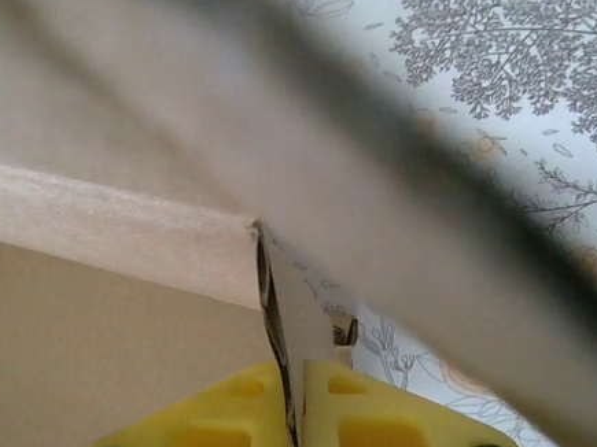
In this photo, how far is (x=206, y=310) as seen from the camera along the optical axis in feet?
0.88

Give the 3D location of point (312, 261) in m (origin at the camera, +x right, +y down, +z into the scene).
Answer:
(0.007, 0.018, 0.261)

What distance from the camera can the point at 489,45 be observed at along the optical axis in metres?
0.24

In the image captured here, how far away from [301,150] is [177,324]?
0.349ft

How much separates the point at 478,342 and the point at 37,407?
227mm

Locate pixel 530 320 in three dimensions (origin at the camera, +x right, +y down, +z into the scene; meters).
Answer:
(0.103, 0.043, 0.242)

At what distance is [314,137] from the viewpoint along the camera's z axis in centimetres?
26.1

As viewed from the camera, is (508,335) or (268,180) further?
(268,180)

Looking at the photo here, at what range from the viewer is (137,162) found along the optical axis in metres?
0.27

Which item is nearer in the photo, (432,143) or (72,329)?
(432,143)

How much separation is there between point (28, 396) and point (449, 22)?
0.29 metres

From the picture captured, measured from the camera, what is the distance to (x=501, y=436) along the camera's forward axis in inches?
2.68

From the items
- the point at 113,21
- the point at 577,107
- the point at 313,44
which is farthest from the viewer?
the point at 113,21

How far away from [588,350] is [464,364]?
0.05 m

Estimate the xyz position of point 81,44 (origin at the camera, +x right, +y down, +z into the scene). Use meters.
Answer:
(-0.118, -0.098, 0.283)

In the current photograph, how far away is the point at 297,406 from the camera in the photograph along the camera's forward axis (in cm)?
7.5

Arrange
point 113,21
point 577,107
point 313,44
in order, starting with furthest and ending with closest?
1. point 113,21
2. point 313,44
3. point 577,107

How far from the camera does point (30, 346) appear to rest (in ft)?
0.95

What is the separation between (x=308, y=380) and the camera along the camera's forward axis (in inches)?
3.31

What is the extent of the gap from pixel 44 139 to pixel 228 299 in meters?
0.13

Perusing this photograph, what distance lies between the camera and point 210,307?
26.7cm

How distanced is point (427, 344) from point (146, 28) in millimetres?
215
